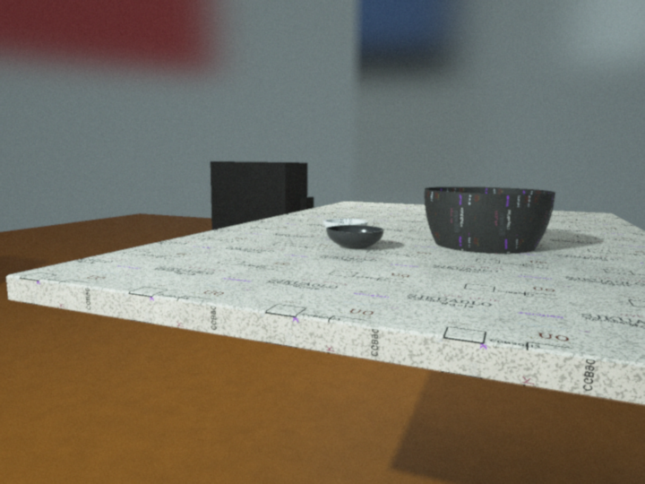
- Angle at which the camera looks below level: 9 degrees
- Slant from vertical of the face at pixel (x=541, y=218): 11 degrees
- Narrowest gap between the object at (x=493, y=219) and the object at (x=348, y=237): 0.078 metres
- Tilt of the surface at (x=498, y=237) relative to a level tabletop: 70 degrees
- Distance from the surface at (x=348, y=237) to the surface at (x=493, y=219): 0.206 metres
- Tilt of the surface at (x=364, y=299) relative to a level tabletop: 0 degrees
